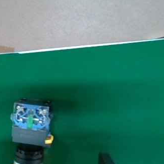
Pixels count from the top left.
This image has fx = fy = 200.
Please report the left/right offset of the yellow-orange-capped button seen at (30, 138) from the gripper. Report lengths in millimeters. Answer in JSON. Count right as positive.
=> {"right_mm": -12}
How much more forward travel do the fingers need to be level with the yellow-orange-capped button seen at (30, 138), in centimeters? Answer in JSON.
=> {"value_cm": 1.4}
